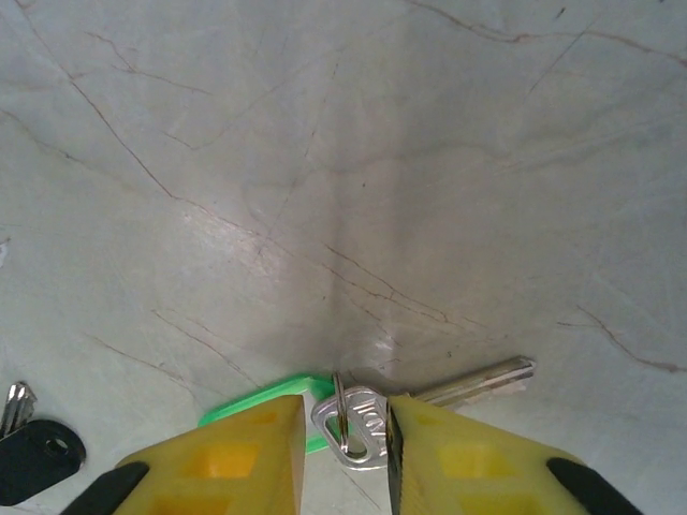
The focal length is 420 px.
What's the camera's distance to point (229, 76) (m)?
=> 0.081 m
camera to point (345, 435) distance pls
In m, please.
=> 0.108 m
what is distance between point (345, 435) and point (82, 482)
In m, please.
=> 0.094 m
I'd like the distance from the camera to point (219, 98). In m, please.
=> 0.083 m
Checking: how far is point (137, 240) from my camera right now (m)?
=> 0.098 m
